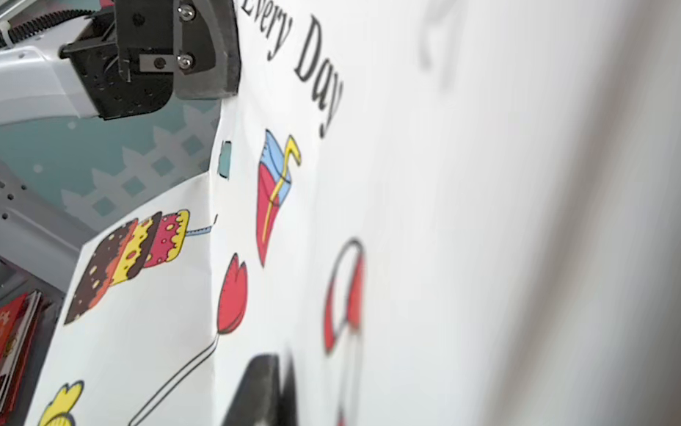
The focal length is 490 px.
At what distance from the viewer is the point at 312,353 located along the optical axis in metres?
0.091

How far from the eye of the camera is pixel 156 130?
0.789 metres

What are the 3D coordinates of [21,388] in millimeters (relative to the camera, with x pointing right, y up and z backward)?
(-483, -239, -771)

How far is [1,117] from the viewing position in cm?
34.9

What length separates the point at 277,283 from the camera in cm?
11.2

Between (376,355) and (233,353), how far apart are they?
7.5cm

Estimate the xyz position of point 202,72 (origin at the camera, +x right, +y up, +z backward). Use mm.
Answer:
(-60, 57, -205)

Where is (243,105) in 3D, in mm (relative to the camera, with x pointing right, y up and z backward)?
(-33, 35, -163)

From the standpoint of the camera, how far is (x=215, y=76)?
192 millimetres

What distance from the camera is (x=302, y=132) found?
0.332ft

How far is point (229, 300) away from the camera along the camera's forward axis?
0.151m

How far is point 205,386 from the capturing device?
261mm

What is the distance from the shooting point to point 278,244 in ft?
0.371

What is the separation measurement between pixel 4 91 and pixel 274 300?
333 mm
